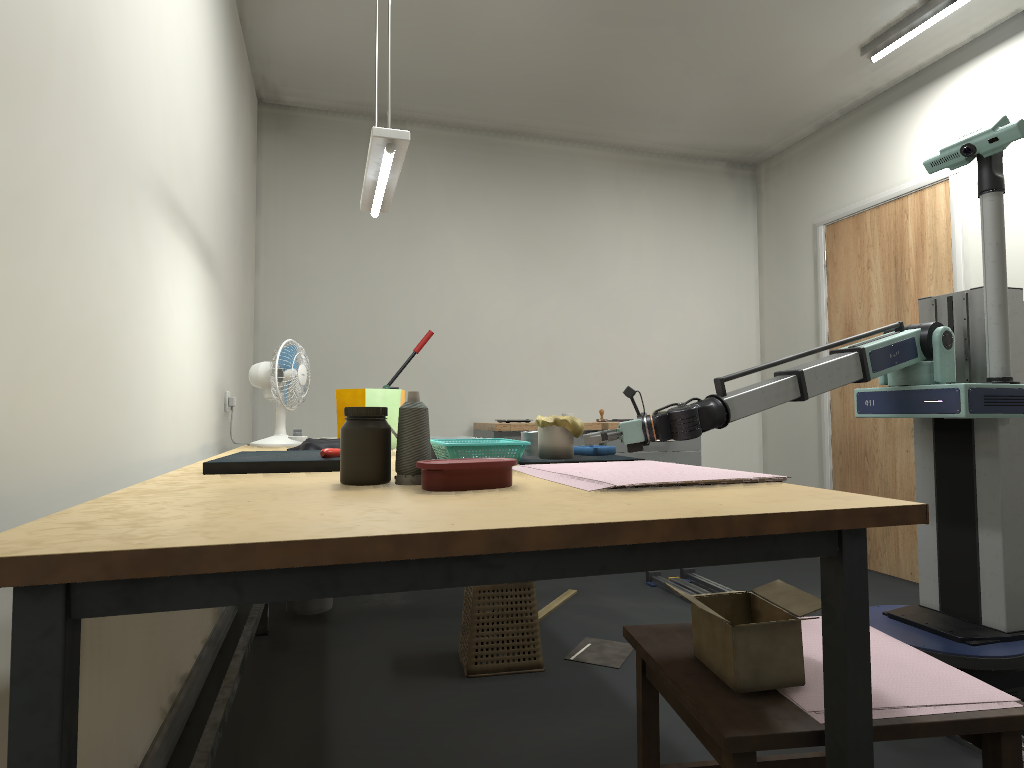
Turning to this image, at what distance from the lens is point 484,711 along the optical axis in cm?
181.8

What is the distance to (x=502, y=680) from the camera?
6.660ft

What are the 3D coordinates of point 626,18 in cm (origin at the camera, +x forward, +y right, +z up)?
(273.9, 50.3, 160.5)

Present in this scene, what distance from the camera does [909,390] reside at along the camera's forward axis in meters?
1.75

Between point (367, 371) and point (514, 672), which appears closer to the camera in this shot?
point (514, 672)

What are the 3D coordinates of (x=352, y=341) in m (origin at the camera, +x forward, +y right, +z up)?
(3.530, -0.903, 0.240)

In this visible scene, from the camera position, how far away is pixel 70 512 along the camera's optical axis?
0.73 meters

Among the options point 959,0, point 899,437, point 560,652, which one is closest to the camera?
point 560,652

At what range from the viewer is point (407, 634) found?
246.0 cm

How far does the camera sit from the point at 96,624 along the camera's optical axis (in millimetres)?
1097

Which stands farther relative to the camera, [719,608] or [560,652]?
[560,652]

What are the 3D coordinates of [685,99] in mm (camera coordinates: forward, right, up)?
(3446, 958, 1571)

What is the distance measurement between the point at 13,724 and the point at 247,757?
1268 mm

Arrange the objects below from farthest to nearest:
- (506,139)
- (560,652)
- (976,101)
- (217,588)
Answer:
1. (506,139)
2. (976,101)
3. (560,652)
4. (217,588)

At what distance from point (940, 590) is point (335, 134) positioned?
3509 millimetres

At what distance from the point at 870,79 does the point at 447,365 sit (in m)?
2.72

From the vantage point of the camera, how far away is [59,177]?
927 mm

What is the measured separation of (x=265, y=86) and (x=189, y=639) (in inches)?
108.62

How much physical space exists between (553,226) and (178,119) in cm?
255.1

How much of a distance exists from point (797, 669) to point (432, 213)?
10.599ft

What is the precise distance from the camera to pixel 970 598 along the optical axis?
1814 mm

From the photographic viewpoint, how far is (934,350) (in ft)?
5.77

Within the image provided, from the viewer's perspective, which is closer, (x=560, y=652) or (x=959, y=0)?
(x=560, y=652)
